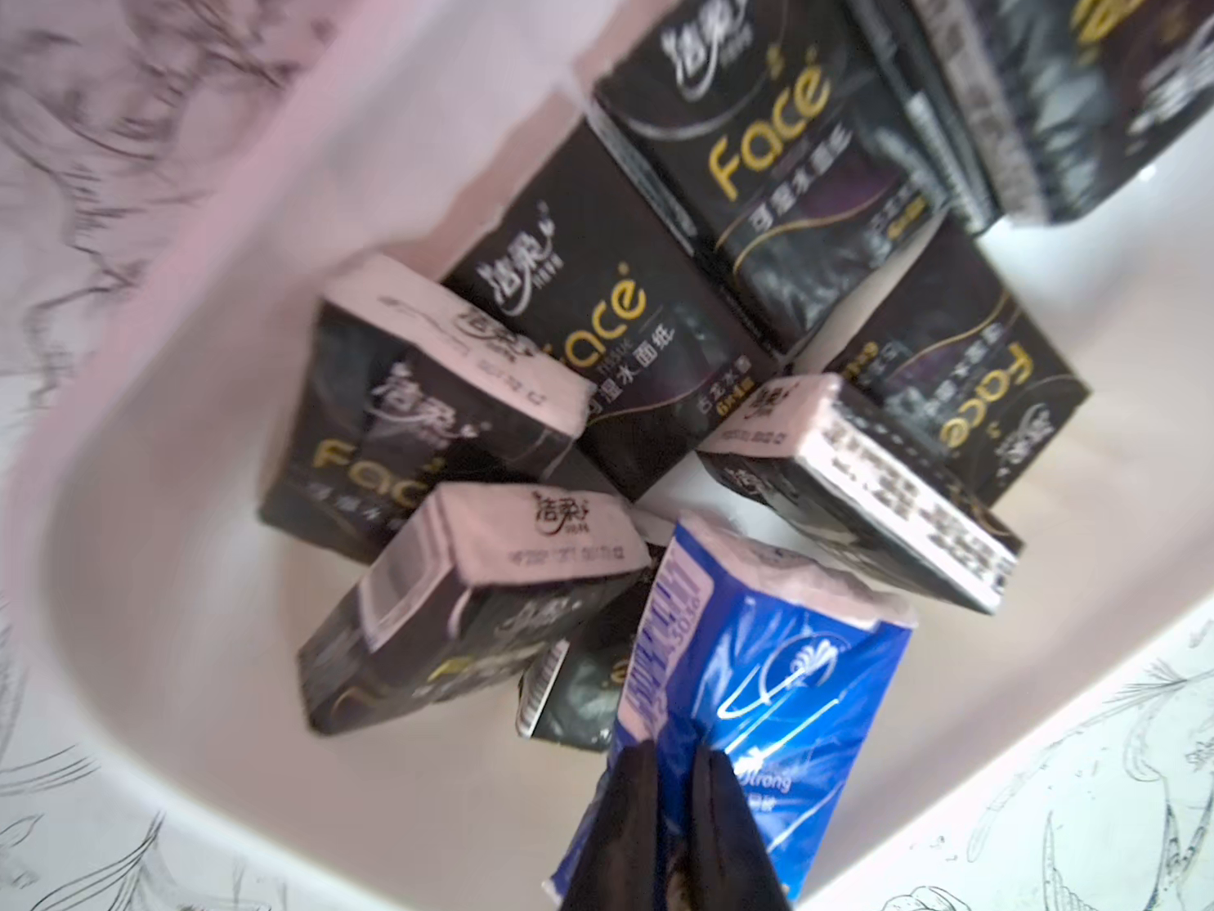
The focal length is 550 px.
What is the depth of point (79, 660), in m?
0.08
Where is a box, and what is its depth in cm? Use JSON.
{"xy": [509, 560], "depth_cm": 9.4}
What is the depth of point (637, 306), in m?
0.11
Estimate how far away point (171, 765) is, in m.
0.09
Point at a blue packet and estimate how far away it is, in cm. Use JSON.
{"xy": [771, 645], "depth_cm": 9.0}
